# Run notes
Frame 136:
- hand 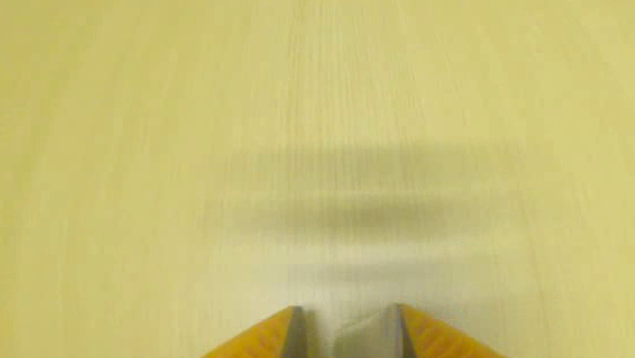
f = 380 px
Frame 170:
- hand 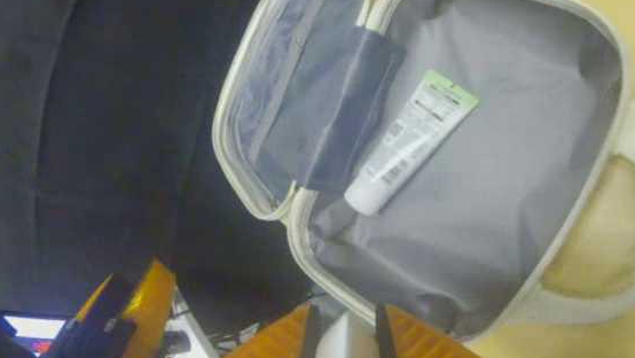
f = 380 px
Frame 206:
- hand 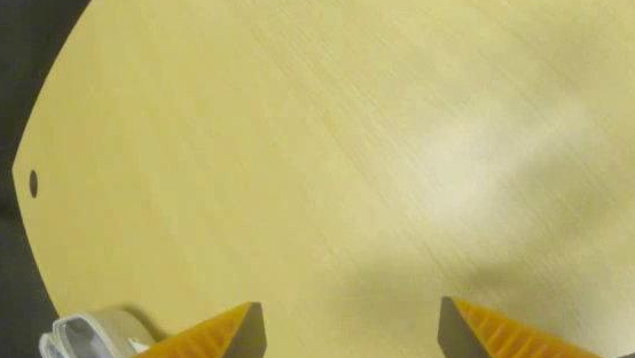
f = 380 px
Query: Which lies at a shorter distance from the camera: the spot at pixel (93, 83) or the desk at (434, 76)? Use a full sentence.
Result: Of the two, the spot at pixel (93, 83) and the desk at (434, 76), the one nearest the camera is the desk at (434, 76).
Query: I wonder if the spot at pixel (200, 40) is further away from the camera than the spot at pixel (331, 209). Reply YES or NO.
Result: YES
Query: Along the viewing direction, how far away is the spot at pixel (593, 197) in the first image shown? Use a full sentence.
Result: From the look of it, the spot at pixel (593, 197) in the first image shown is 16.2 cm from the camera.
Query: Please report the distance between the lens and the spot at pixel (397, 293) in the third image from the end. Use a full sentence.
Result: Along the camera's viewing axis, the spot at pixel (397, 293) in the third image from the end is 15.2 cm out.
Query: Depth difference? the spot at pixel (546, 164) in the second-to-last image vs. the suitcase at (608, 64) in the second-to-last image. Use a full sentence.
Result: The difference in camera distance, the spot at pixel (546, 164) in the second-to-last image minus the suitcase at (608, 64) in the second-to-last image, is 5.5 cm.
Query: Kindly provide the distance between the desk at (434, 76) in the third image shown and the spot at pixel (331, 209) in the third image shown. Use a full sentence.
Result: The desk at (434, 76) in the third image shown and the spot at pixel (331, 209) in the third image shown sit about 11.0 cm from each other.
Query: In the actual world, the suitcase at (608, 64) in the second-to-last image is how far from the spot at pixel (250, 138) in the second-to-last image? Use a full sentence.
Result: The distance separating the suitcase at (608, 64) in the second-to-last image and the spot at pixel (250, 138) in the second-to-last image is roughly 42.2 cm.
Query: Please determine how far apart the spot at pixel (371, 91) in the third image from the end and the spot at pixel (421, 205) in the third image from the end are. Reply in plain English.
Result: Straight-line distance, the spot at pixel (371, 91) in the third image from the end to the spot at pixel (421, 205) in the third image from the end: 7.8 cm.
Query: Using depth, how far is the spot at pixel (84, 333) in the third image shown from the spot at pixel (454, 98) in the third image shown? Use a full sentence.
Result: The actual distance between the spot at pixel (84, 333) in the third image shown and the spot at pixel (454, 98) in the third image shown is close to 55.0 cm.
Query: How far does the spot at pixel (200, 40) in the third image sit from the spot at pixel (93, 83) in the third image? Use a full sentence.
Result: In the real scene, the spot at pixel (93, 83) in the third image and the spot at pixel (200, 40) in the third image are separated by 19.5 cm, point to point.
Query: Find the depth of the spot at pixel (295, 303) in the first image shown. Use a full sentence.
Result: Along the camera's viewing axis, the spot at pixel (295, 303) in the first image shown is 15.3 cm out.
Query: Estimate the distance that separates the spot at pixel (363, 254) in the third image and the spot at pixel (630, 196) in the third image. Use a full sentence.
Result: The distance from the spot at pixel (363, 254) in the third image to the spot at pixel (630, 196) in the third image is 16.0 cm.
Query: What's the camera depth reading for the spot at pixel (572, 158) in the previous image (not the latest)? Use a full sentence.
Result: The spot at pixel (572, 158) in the previous image (not the latest) has a depth from the camera of 19.0 cm.
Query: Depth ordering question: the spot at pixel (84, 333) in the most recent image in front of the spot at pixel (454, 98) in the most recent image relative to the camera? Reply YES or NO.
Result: NO
